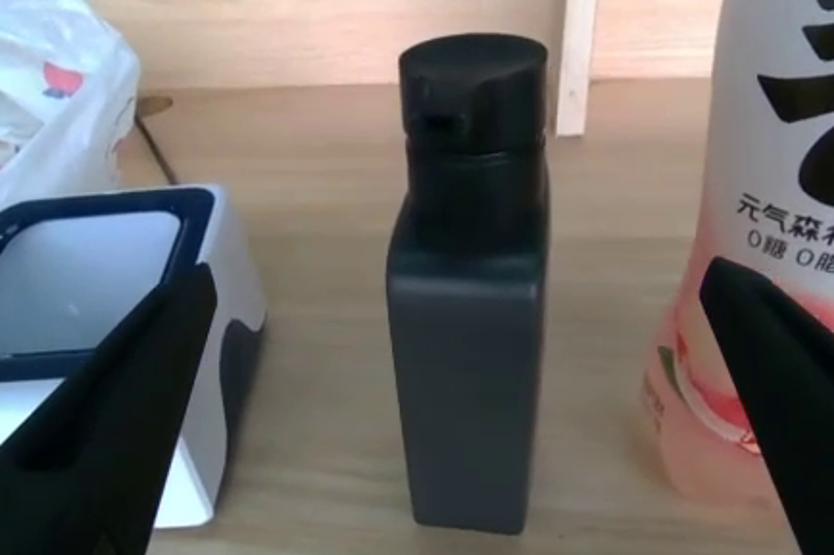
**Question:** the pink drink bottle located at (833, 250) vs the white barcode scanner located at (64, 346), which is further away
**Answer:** The white barcode scanner

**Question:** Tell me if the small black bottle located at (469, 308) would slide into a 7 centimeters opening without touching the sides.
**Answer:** Yes

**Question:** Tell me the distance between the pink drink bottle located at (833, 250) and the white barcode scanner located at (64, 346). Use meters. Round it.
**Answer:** 0.21 meters

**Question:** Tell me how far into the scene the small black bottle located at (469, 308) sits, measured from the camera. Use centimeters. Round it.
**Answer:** 13 centimeters

